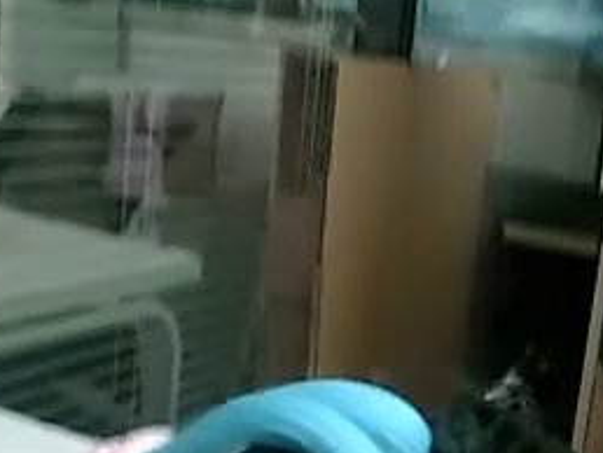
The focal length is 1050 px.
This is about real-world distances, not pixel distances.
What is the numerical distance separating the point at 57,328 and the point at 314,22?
0.483m

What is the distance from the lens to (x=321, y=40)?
1.333 m

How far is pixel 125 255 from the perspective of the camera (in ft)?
3.807

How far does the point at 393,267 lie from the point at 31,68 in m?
0.636

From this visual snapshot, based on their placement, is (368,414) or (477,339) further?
(477,339)

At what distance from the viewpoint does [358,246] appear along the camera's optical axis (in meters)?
1.412

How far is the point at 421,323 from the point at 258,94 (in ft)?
1.648

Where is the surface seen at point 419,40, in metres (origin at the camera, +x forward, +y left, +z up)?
(1.476, -0.164, 0.261)

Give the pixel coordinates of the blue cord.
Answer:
[335, 423]

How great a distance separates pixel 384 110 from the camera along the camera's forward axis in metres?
1.412

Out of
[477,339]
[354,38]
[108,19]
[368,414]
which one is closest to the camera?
[368,414]

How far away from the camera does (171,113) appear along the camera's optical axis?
45.90 inches

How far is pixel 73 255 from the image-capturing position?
1.112 meters

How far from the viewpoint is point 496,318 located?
1831 mm

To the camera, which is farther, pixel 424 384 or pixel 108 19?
pixel 424 384

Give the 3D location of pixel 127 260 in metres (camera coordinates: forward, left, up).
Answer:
(1.164, 0.182, -0.037)

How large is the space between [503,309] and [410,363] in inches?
13.31

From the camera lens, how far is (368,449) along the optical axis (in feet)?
0.385
